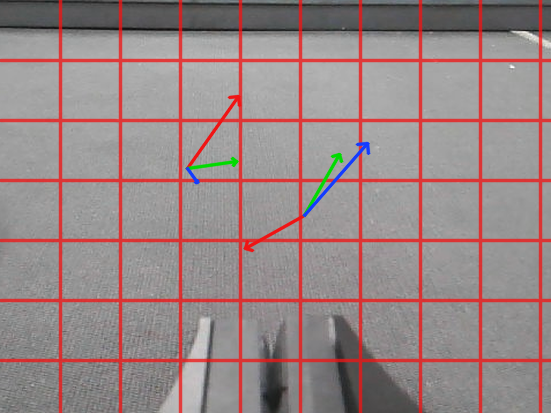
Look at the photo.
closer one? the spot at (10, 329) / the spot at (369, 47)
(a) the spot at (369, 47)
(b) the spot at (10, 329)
b

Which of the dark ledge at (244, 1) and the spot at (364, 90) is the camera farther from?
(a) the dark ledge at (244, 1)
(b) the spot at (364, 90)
a

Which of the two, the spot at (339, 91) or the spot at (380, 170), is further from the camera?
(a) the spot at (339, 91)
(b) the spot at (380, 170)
a

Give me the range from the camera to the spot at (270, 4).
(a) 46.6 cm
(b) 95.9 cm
b

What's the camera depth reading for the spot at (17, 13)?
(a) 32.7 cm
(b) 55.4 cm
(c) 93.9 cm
c

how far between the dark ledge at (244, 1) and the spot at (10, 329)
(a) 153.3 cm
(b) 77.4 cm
b

